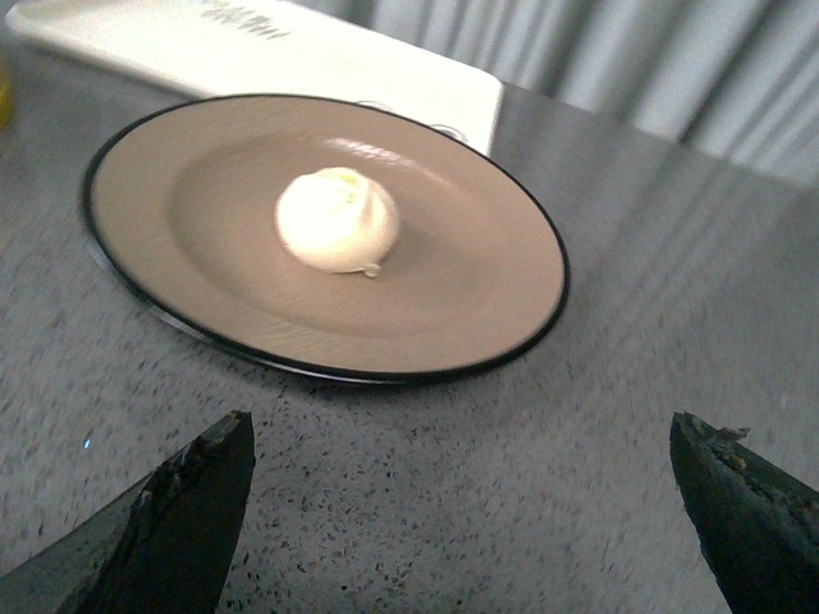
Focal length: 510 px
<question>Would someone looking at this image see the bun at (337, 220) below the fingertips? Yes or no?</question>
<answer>No.</answer>
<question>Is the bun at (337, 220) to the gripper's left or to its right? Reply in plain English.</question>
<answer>Relative to my fingers, the bun at (337, 220) is on my left.</answer>
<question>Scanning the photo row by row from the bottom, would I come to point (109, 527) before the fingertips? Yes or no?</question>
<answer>Yes.</answer>
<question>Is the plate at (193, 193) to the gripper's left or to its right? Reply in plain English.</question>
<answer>Relative to my fingers, the plate at (193, 193) is on my left.</answer>
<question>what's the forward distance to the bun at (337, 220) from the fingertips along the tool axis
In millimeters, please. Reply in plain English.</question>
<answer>To be level with the bun at (337, 220), the gripper must still advance 138 mm.</answer>
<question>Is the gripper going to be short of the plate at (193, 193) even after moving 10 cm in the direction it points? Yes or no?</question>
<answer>Yes</answer>
